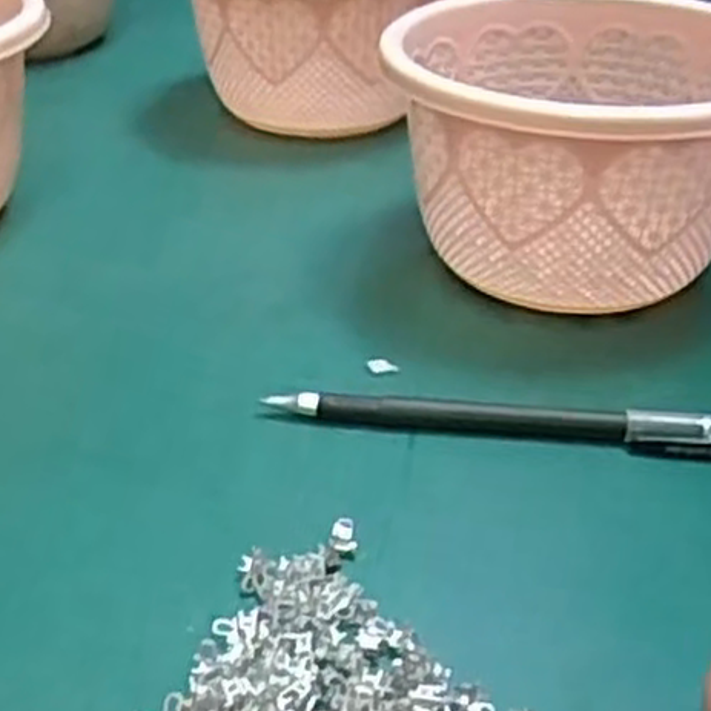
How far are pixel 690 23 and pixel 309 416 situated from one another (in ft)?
0.747

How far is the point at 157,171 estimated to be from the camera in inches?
20.20

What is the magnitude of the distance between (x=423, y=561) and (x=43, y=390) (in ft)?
0.472

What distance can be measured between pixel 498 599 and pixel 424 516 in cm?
3.6

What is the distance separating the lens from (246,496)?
1.052 feet

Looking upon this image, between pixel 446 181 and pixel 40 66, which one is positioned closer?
pixel 446 181

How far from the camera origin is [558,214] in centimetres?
37.2

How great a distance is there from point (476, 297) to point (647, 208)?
0.077 meters

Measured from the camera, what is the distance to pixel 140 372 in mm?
378

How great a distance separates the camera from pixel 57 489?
12.76 inches

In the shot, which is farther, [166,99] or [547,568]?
[166,99]

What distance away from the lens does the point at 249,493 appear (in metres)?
0.322

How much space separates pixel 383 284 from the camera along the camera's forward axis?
0.428 meters

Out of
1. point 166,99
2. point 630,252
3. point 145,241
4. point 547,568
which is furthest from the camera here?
point 166,99

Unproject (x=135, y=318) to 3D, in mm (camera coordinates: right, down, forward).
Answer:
(-80, -13, 404)

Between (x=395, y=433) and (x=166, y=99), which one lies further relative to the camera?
(x=166, y=99)

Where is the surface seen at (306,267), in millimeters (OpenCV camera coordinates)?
(-19, -34, 432)

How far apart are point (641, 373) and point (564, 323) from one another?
4.0cm

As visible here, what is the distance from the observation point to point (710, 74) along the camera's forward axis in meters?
0.444

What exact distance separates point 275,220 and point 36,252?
10.0cm

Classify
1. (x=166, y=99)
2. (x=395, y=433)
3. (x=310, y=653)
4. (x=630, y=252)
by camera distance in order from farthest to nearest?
(x=166, y=99), (x=630, y=252), (x=395, y=433), (x=310, y=653)

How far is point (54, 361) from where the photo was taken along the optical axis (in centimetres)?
37.9

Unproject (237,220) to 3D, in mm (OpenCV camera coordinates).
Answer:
(-50, -57, 470)
